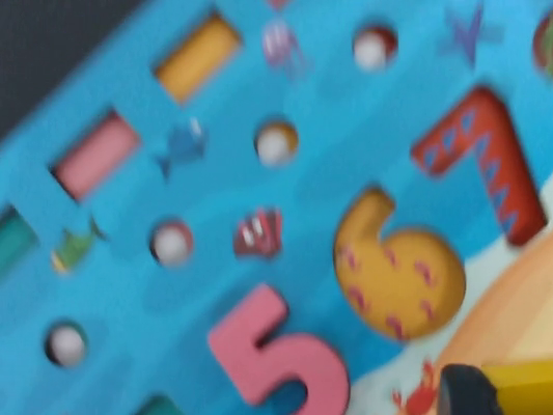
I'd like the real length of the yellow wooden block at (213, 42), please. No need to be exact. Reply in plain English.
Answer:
The overall length of the yellow wooden block at (213, 42) works out to 25 mm.
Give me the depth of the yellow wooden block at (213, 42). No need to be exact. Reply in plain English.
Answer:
The distance from the camera to the yellow wooden block at (213, 42) is 175 mm.
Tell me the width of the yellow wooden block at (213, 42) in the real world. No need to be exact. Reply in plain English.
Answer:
The span of the yellow wooden block at (213, 42) from edge to edge is 12 mm.
